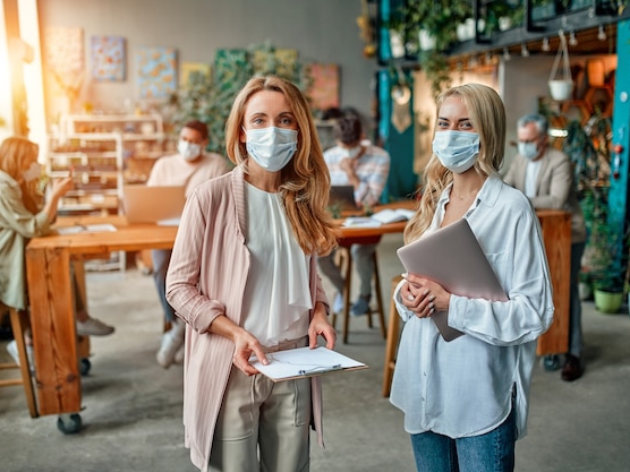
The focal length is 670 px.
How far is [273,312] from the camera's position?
176 cm

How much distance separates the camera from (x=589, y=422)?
365 cm

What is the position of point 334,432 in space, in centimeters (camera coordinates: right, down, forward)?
(11, 104, 356)

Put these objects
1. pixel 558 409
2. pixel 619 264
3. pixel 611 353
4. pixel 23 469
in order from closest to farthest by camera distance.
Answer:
pixel 23 469 < pixel 558 409 < pixel 611 353 < pixel 619 264

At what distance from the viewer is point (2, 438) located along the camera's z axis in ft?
11.5

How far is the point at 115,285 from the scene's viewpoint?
718cm

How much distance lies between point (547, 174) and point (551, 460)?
6.39 ft

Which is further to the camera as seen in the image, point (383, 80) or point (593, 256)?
point (383, 80)

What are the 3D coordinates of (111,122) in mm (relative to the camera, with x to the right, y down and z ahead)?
(-2828, -1576, 9334)

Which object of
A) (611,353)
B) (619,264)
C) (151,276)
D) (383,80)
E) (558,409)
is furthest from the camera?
(383,80)

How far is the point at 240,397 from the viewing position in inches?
69.1

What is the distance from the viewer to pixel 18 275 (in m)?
3.57

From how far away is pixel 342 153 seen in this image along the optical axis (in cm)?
540

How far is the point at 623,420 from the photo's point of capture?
12.1 feet

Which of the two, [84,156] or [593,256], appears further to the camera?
[84,156]

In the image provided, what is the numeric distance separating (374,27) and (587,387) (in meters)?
7.81

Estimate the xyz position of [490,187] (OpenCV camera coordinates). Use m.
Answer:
(0.46, -0.13, 1.78)

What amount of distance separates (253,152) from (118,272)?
6.48 meters

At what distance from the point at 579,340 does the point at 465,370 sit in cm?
293

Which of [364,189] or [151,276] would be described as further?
[151,276]

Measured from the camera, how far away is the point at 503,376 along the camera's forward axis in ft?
5.88

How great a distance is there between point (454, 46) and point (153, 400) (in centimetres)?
626

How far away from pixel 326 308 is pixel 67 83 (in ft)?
27.9
